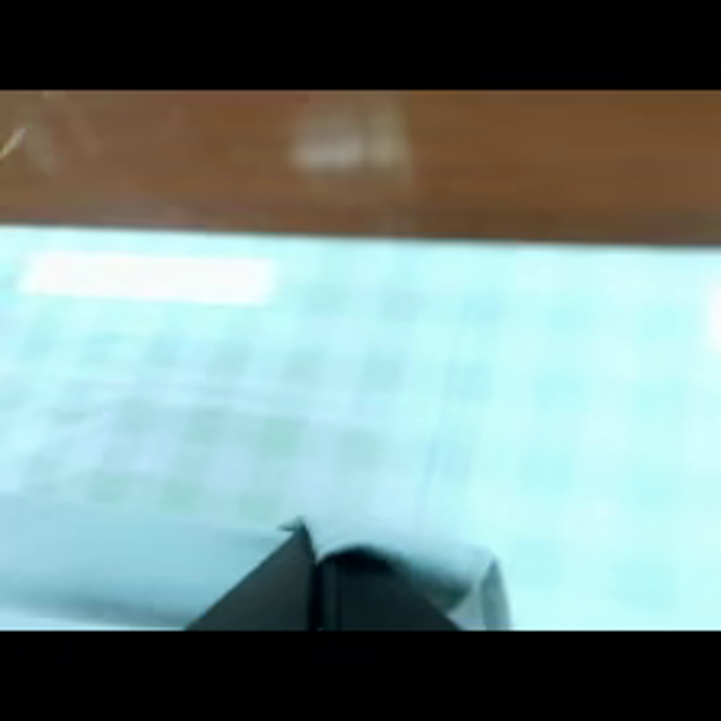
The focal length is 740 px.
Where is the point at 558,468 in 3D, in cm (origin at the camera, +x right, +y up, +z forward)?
(19.8, -5.5, 59.6)

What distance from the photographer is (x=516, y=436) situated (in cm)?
62.0

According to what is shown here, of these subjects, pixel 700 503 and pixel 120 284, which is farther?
pixel 120 284

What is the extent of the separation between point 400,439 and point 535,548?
0.481 feet

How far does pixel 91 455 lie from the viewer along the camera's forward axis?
0.724 m

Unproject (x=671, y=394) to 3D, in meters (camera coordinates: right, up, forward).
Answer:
(0.291, 0.005, 0.602)

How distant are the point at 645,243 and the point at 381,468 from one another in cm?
32.0

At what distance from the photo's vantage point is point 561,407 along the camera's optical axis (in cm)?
62.2

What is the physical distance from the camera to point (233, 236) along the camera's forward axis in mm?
816

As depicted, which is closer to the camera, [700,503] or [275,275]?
[700,503]

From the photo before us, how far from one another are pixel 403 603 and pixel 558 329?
0.564 meters

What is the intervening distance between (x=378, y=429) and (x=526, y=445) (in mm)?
127

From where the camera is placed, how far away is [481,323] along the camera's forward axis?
68.3cm

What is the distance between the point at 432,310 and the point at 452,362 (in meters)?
0.062

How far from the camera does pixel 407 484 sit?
622 mm

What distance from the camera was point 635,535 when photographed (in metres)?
0.552

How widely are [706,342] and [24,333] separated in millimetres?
684

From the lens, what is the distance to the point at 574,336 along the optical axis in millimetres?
651

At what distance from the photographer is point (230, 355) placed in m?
0.739

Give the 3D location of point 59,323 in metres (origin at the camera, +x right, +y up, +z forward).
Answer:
(-0.282, 0.086, 0.820)
